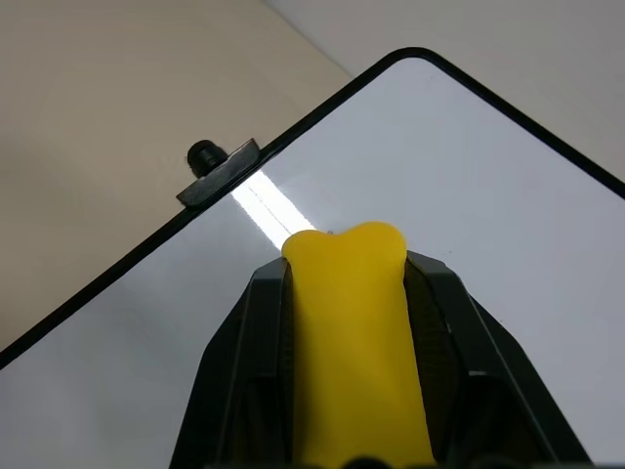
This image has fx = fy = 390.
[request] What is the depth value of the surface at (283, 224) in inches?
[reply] About 5.0 in.
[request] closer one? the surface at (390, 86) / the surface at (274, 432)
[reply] The surface at (274, 432).
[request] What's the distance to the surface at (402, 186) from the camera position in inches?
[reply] About 5.1 in.
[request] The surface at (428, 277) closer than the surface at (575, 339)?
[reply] Yes.
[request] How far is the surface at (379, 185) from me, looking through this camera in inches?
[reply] About 5.1 in.
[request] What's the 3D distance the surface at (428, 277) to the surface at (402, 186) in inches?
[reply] About 2.1 in.
